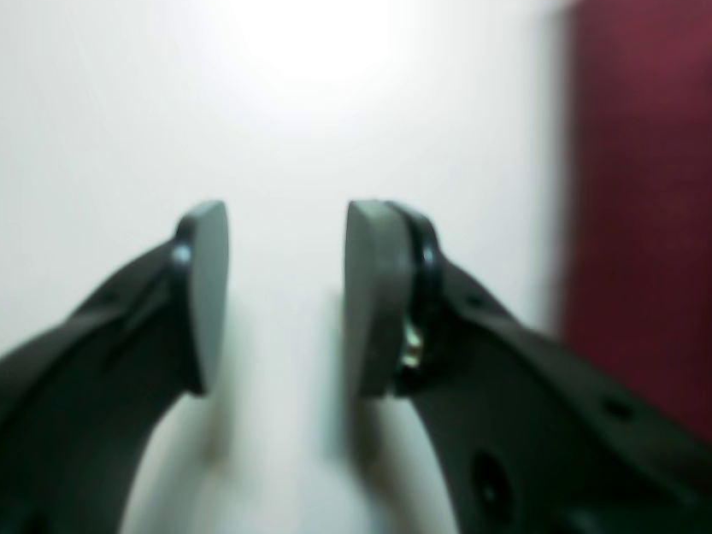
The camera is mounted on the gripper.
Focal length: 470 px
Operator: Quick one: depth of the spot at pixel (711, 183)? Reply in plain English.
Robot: In this image, the depth of the spot at pixel (711, 183) is roughly 14.6 centimetres.
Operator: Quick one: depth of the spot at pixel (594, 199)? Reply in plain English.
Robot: In this image, the depth of the spot at pixel (594, 199) is roughly 14.6 centimetres.
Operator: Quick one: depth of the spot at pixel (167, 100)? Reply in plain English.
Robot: In this image, the depth of the spot at pixel (167, 100) is roughly 14.2 centimetres.
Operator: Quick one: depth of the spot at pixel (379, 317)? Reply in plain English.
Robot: In this image, the depth of the spot at pixel (379, 317) is roughly 8.6 centimetres.
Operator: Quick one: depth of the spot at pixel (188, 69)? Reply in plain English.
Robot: In this image, the depth of the spot at pixel (188, 69) is roughly 14.2 centimetres.
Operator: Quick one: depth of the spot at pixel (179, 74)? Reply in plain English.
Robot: In this image, the depth of the spot at pixel (179, 74) is roughly 14.2 centimetres.
